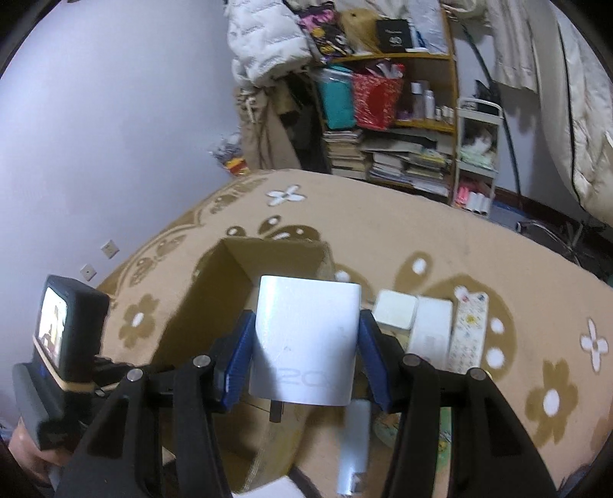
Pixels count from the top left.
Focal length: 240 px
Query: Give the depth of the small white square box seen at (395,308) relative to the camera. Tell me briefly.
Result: It's about 267mm away.
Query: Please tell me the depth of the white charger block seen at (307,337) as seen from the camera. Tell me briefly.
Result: Somewhere near 104mm.
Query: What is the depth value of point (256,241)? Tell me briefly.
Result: Somewhere near 269mm.
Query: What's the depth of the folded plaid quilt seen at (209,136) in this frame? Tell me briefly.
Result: No folded plaid quilt in view, so I can't say.
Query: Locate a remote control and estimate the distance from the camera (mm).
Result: (469,330), 218mm
